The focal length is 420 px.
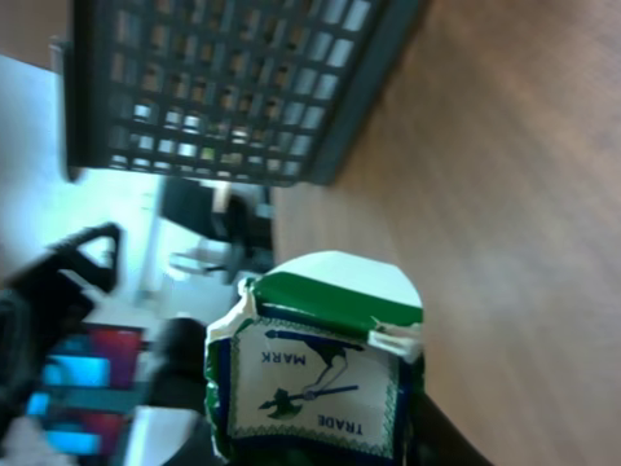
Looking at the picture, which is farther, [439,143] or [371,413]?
[439,143]

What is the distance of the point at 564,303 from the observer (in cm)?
18.7

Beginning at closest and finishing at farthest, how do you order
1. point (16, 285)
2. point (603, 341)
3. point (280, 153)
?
1. point (603, 341)
2. point (16, 285)
3. point (280, 153)

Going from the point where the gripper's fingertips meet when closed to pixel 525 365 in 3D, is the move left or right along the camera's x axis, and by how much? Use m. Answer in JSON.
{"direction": "right", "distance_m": 0.101}

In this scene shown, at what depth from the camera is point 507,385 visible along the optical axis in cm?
20.8

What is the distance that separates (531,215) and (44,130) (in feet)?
9.860

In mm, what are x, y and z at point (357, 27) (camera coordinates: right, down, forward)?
(44, -188, 381)

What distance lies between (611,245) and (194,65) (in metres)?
0.348

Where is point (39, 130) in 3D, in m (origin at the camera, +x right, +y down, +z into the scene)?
(-1.634, -0.622, 2.597)

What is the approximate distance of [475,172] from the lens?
0.854ft

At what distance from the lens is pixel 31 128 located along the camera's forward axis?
259.3cm

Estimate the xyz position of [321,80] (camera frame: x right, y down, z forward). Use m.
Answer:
(0.011, -0.150, 0.413)

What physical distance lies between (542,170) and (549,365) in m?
0.098

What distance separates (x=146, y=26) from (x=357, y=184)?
232 millimetres

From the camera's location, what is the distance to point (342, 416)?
0.064 metres

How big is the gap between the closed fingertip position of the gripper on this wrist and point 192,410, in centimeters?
36.5

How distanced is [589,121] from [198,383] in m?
0.370

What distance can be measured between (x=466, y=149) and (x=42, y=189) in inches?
120.07

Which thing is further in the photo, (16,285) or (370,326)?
(16,285)

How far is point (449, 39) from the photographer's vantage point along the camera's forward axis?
314mm

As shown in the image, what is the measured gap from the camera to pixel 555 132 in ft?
0.682

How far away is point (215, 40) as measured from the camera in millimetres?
367

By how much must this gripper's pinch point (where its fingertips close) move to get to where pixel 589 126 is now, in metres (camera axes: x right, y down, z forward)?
(0.127, -0.085, 0.095)

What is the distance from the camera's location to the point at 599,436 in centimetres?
16.2

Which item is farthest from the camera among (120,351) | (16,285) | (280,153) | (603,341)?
(120,351)

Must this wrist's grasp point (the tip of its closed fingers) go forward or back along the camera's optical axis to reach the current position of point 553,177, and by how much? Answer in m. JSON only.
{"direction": "forward", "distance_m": 0.110}

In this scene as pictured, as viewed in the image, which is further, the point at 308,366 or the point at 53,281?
the point at 53,281
